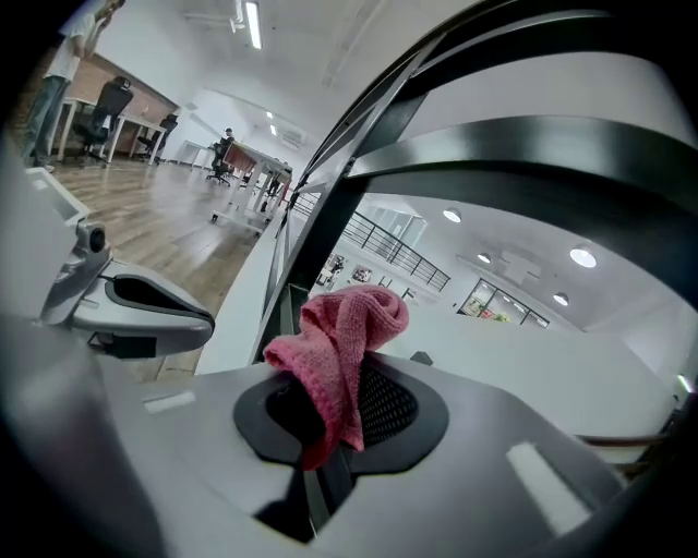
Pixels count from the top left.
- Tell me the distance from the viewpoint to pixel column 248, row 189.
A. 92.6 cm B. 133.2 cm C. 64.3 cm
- B.
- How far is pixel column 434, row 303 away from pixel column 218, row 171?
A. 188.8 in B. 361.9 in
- B.
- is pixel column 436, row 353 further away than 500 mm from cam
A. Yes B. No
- A.
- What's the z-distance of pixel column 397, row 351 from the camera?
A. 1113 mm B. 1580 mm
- B.
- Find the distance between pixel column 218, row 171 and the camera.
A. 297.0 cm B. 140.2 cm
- A.
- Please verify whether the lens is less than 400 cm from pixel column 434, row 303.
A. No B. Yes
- A.
